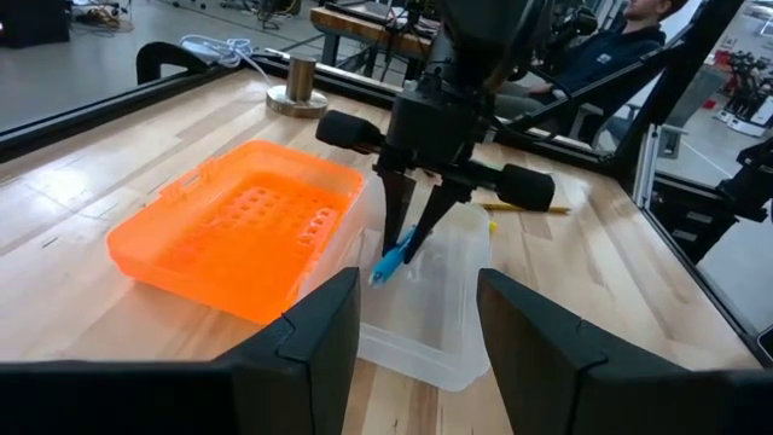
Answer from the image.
**Along the tool's pointing axis, how far past the tip is the supply box at (453, 332)?**
~164mm

**Report the horizontal and vertical correction that brings the gripper in line with the supply box at (453, 332).**
40mm to the right, 133mm down

